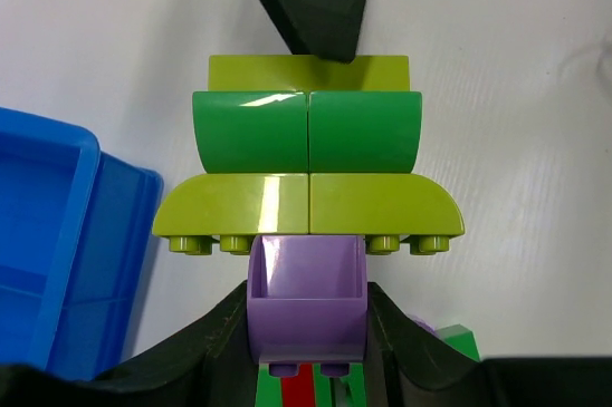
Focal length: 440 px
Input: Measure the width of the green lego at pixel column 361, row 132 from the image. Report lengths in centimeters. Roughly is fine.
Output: 3
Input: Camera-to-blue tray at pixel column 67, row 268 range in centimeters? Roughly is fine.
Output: 21
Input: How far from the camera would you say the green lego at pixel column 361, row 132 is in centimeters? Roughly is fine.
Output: 13
